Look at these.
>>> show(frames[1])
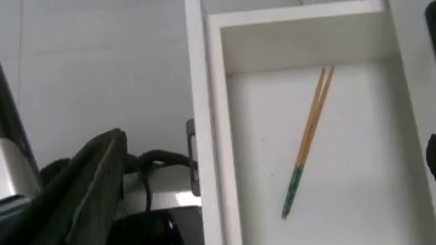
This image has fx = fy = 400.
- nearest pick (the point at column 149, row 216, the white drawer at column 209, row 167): The white drawer at column 209, row 167
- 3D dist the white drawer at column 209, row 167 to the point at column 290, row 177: 0.20 metres
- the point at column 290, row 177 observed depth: 0.57 metres
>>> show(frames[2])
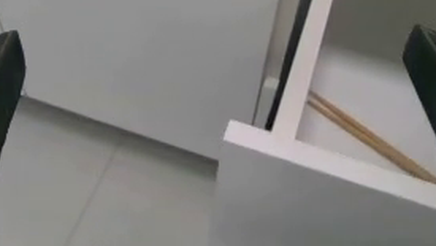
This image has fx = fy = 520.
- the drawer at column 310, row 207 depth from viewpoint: 0.38 metres
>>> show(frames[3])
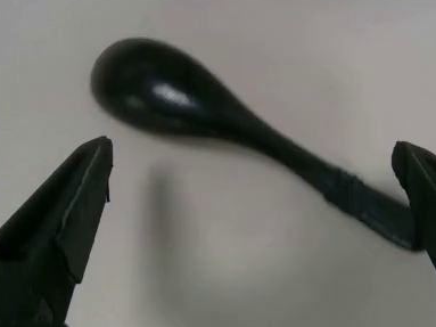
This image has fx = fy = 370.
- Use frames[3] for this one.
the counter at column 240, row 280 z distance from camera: 0.20 metres
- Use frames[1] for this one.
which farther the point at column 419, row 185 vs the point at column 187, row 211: The point at column 187, row 211
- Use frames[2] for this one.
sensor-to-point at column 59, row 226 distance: 0.84 metres
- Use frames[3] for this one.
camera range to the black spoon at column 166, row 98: 0.18 metres
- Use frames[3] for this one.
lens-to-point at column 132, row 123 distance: 0.18 metres
